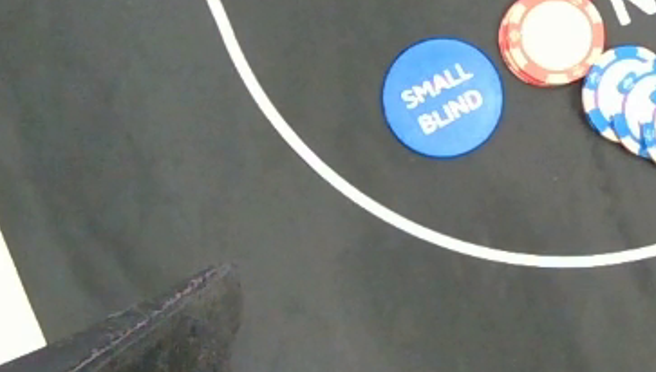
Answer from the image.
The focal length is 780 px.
[request] What's the z-distance of the spot at pixel (x=291, y=158) from the camera in inches?
[reply] 12.8 inches, roughly.
[request] Quick check: how far is the spot at pixel (x=515, y=82) from the spot at pixel (x=192, y=123) in inches?
[reply] Just about 5.2 inches.
[request] The spot at pixel (x=515, y=82) — depth in inches?
[reply] Roughly 12.3 inches from the viewpoint.
[request] Give me the depth of the spot at pixel (x=192, y=123). Give it in inches.
[reply] 13.0 inches.
[request] Let me check the distance from the spot at pixel (x=18, y=251) to the spot at pixel (x=74, y=9). Give it in inches.
[reply] They're about 3.9 inches apart.
[request] how far apart the spot at pixel (x=311, y=213) and the spot at pixel (x=291, y=158)
Give it in inches.
[reply] Looks like 0.9 inches.
[request] Under 6 inches from the camera, the spot at pixel (x=18, y=251)? Return a boolean.
[reply] false
[request] For this image, determine the depth of the spot at pixel (x=311, y=213). Give it in inches.
[reply] Its depth is about 12.7 inches.
